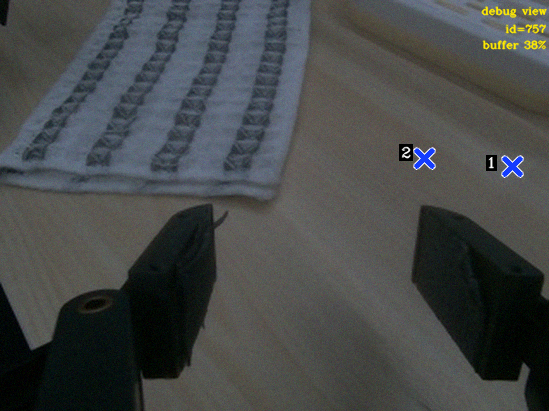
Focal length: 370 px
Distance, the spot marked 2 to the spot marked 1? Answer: 39 millimeters.
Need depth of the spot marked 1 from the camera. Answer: 167 millimeters.
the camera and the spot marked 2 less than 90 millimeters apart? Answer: No.
